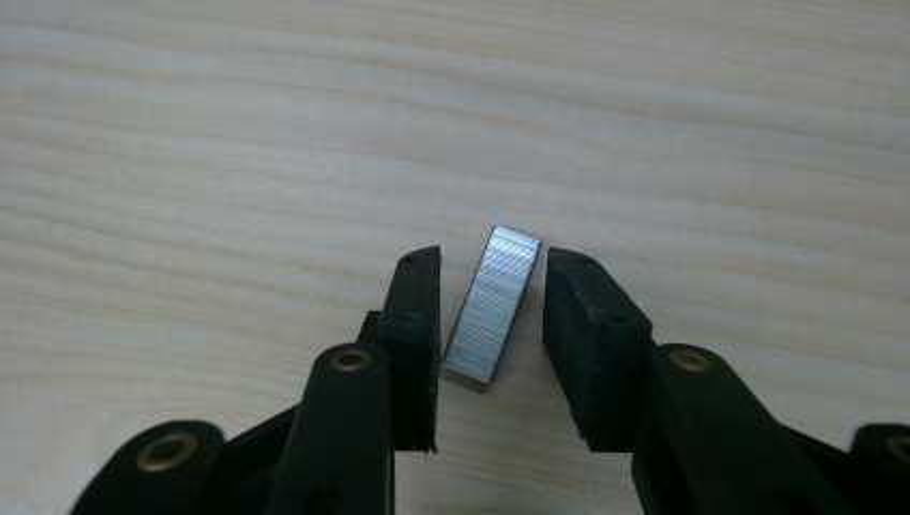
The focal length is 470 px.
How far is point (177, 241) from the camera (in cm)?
12.9
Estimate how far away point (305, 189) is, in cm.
13.1
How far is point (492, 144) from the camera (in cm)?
13.1
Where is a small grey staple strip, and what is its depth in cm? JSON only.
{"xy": [481, 329], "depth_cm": 11.0}
